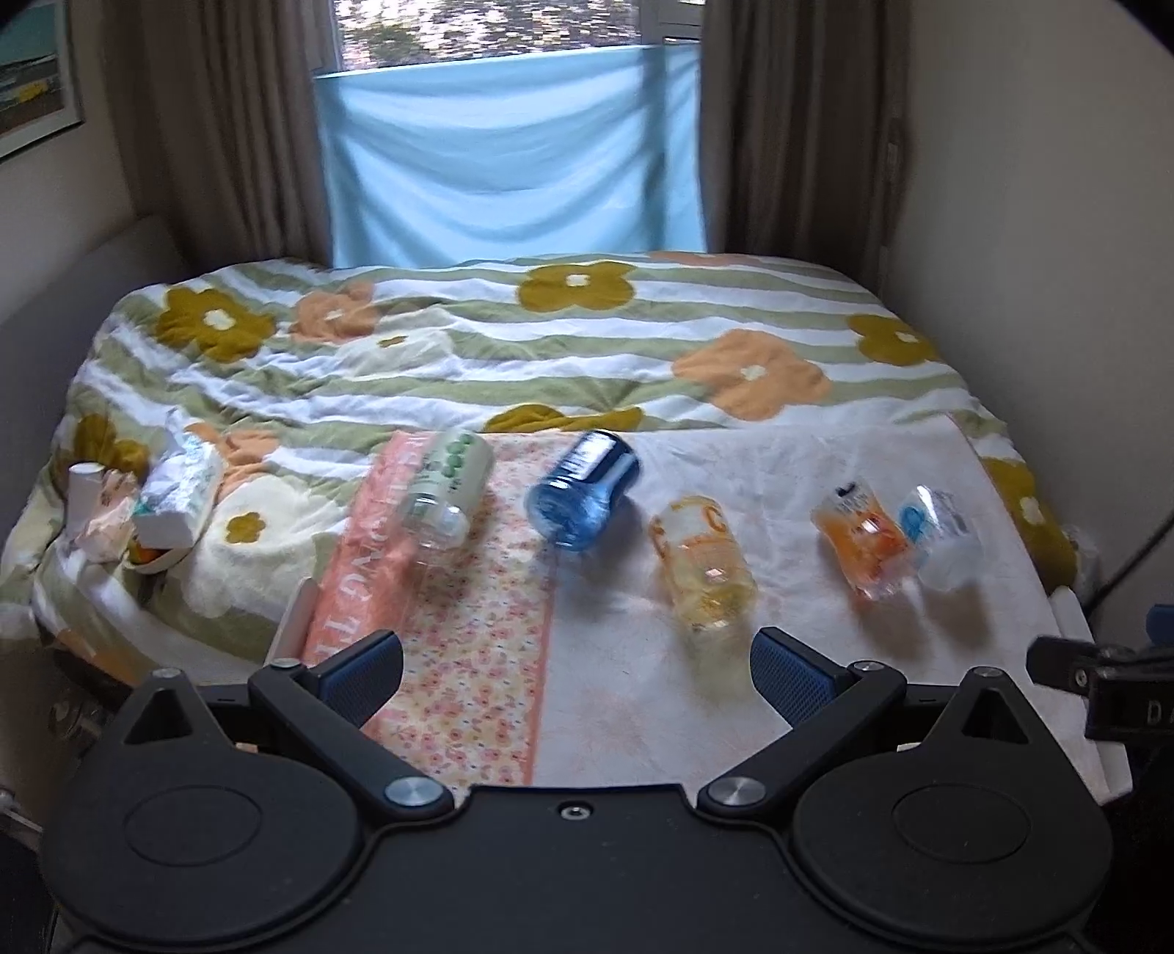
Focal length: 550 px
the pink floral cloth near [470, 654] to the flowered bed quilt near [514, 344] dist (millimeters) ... 762
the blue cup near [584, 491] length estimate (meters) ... 0.100
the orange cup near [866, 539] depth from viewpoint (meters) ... 0.367
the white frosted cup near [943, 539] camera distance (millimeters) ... 358
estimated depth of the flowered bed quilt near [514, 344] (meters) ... 1.014
